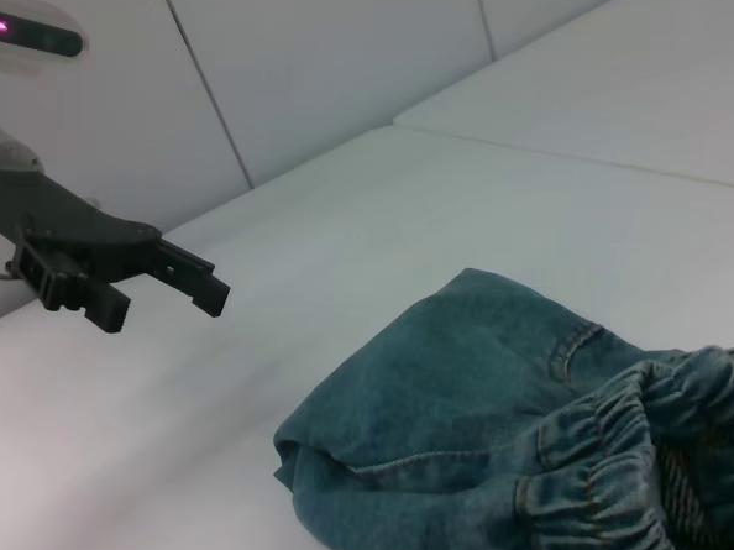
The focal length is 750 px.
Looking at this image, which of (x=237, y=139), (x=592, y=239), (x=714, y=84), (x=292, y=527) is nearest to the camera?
(x=292, y=527)

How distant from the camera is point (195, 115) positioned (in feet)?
3.016

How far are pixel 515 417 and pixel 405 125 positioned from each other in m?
0.653

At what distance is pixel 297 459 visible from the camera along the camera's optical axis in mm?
433

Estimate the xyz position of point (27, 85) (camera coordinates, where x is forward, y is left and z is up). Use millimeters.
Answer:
(825, 367, 205)

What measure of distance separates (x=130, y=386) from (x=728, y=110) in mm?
573

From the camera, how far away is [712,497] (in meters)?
0.328

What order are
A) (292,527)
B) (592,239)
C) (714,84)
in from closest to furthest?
(292,527), (592,239), (714,84)

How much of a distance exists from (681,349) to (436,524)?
0.583ft

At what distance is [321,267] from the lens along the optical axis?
0.694m

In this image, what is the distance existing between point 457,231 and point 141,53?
1.495ft

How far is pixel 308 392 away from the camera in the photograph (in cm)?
52.4

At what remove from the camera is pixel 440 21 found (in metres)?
1.037

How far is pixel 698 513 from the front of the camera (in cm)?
32.7

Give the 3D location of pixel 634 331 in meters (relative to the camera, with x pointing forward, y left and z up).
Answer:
(0.456, -0.163, -0.035)

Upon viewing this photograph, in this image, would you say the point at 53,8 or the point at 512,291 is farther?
the point at 53,8

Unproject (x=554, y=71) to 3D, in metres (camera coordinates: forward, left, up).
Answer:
(0.968, -0.242, 0.264)

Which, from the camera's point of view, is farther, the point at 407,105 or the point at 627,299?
the point at 407,105

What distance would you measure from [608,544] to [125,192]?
749 mm

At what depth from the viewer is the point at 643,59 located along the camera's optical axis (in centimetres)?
88.3

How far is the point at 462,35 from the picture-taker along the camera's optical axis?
1.061m

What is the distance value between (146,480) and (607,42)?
2.664 ft

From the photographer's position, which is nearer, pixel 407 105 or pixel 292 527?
pixel 292 527
